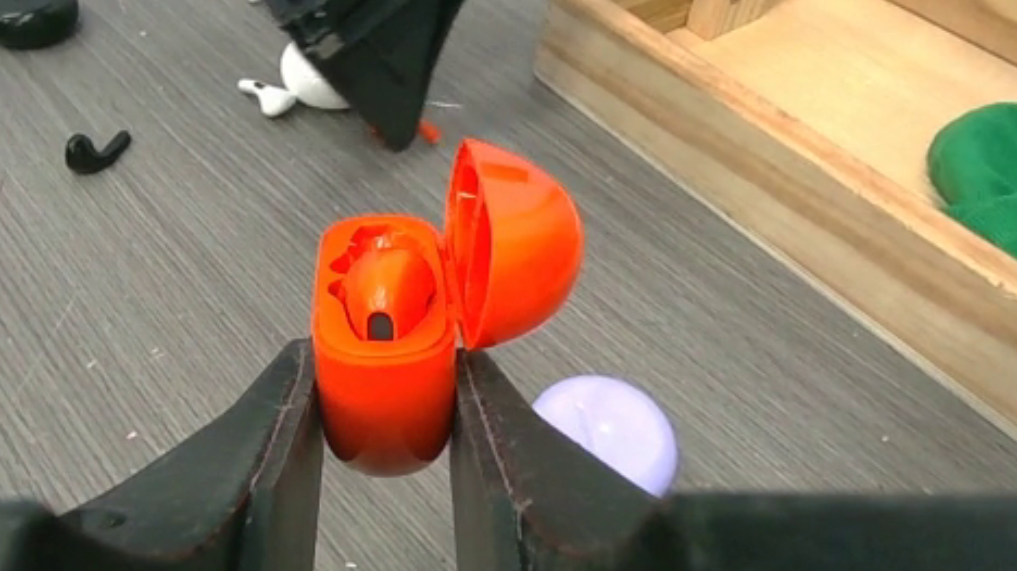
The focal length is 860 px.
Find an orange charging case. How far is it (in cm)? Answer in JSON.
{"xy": [403, 285], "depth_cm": 12.0}
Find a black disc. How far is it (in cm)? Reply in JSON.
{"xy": [27, 11], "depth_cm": 41.5}
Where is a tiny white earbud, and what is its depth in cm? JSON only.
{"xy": [272, 98], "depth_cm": 39.2}
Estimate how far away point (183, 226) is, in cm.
34.8
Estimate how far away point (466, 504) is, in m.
0.104
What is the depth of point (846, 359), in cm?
31.7
